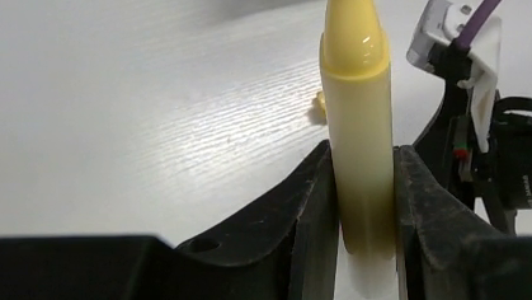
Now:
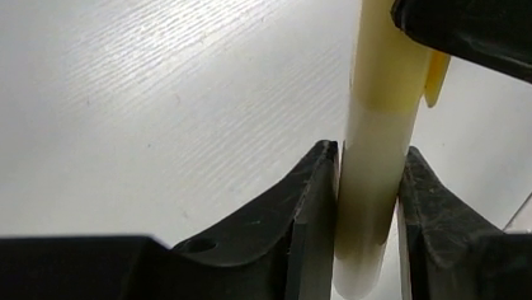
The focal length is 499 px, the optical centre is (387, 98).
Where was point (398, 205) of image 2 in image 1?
on the gripper
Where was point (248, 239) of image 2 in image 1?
on the gripper
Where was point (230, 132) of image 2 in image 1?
hidden
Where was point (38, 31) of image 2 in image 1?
[205, 72]
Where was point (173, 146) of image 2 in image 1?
hidden
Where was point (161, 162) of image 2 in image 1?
hidden
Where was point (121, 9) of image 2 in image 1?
[271, 68]
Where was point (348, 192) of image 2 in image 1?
on the gripper
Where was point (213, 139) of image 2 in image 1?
hidden
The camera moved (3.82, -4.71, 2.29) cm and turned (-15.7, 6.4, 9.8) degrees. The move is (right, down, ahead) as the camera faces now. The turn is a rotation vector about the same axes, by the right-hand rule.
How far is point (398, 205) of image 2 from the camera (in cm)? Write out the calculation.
In image 1: it moves with the camera, so can't triangulate
Depth by eye ~ 9.5 cm
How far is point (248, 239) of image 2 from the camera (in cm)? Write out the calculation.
In image 1: it moves with the camera, so can't triangulate
Depth by eye ~ 7.7 cm
